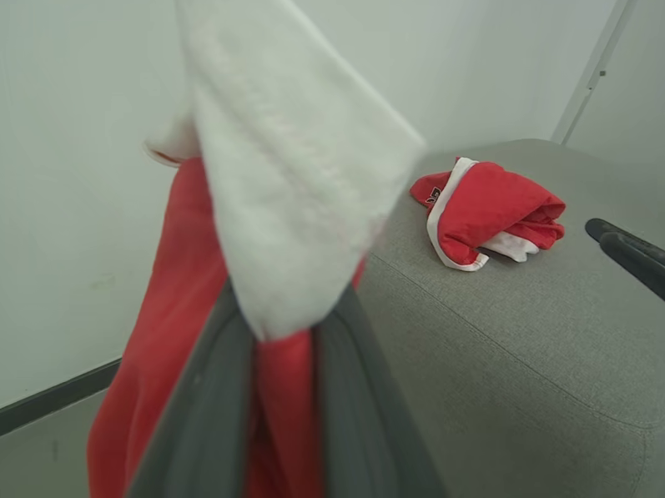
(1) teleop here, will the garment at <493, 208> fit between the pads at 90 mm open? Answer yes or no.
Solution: no
